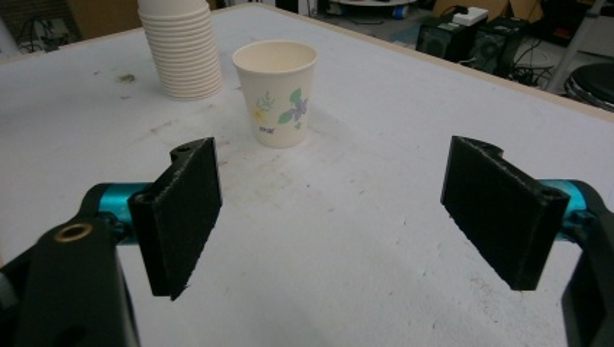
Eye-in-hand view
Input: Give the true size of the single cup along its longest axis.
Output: 3.8 inches
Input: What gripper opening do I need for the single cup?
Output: 2.3 inches
